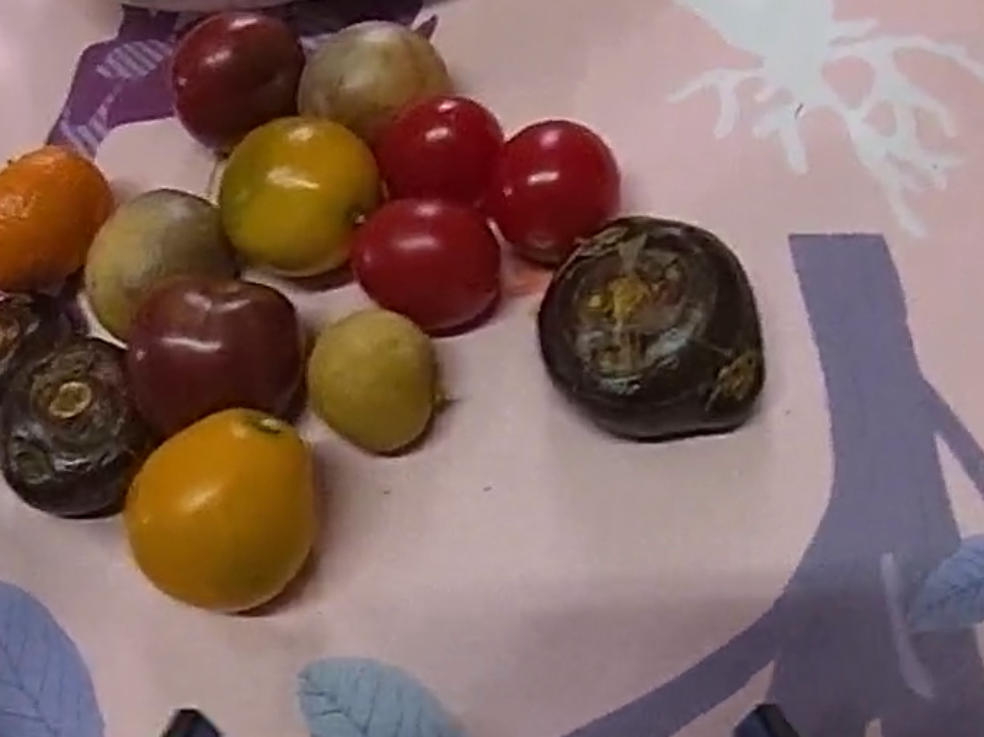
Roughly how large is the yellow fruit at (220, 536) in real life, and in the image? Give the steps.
True size ≈ 3.9 cm
Edges: (220, 412), (220, 611)
Size in the image = 611 − 412 = 199 px
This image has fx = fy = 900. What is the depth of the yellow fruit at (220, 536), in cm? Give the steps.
Depth = focal length × true size ÷ size in the image = 900 × 3.9 ÷ 199 = 17.6 cm
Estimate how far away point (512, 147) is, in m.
0.190
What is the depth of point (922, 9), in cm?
20.7
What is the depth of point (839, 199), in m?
0.194
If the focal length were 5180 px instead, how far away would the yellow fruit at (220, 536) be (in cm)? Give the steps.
Depth = focal length × true size ÷ size in the image = 5180 × 3.9 ÷ 199 = 101.5 cm
